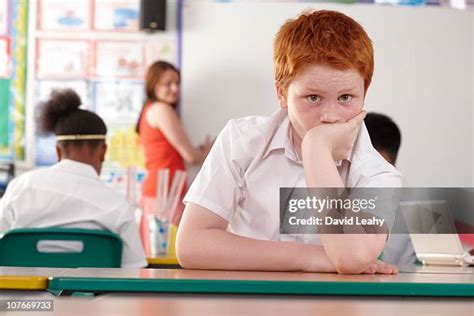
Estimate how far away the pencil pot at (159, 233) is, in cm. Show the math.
Opposite edges: (154, 214), (154, 257)
Physical size ~ 15.6 cm
Size in the image = 257 - 214 = 43 px
Focal length ~ 840 px
Distance = focal length * physical size / size in the image = 840 * 15.6 / 43 = 304.7 cm
